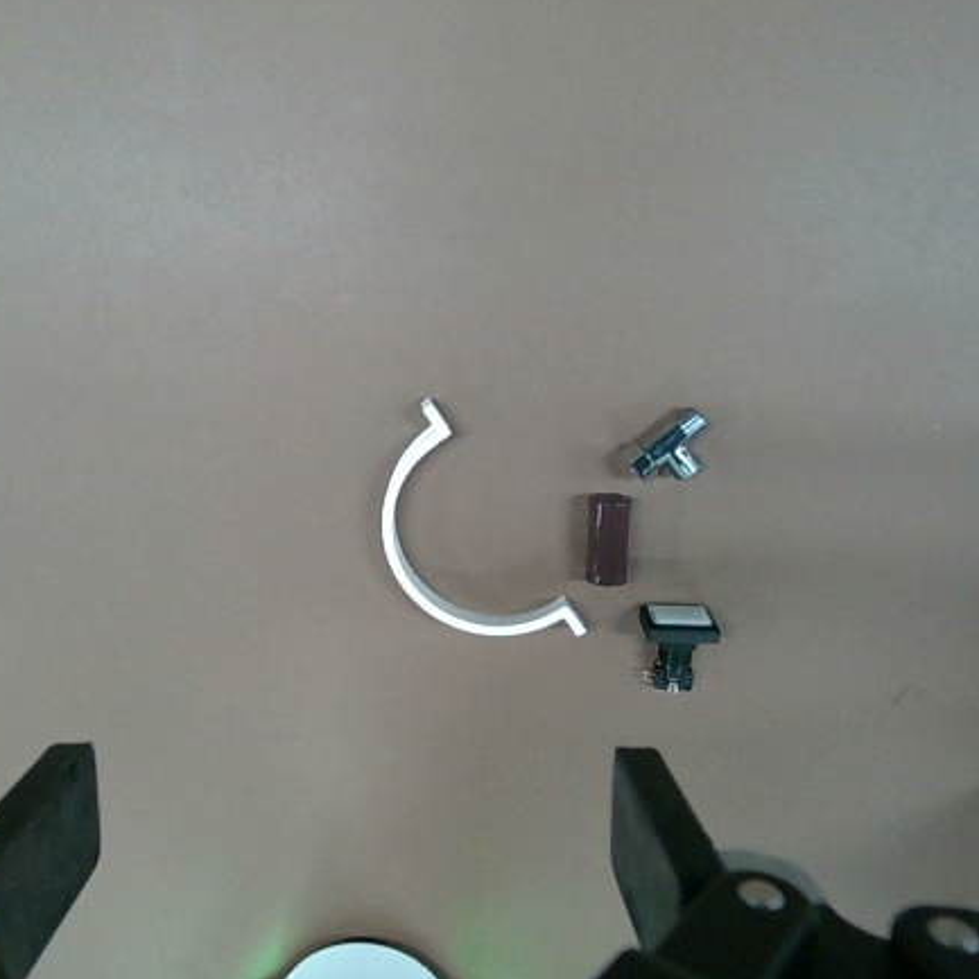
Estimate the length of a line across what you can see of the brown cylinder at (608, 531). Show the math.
Real size ~ 6.4 cm
Edge pixels: (606, 584), (610, 494)
Apparent size = sqrt((610 - 606)**2 + (584 - 494)**2) = 90 px
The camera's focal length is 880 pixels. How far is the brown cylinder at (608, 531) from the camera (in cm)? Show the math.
Distance = focal length * real size / apparent size = 880 * 6.4 / 90 = 62.6 cm
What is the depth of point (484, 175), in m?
0.589
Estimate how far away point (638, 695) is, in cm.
65.3
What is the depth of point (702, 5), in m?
0.560
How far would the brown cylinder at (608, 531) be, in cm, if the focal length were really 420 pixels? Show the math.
Distance = focal length * real size / apparent size = 420 * 6.4 / 90 = 29.9 cm
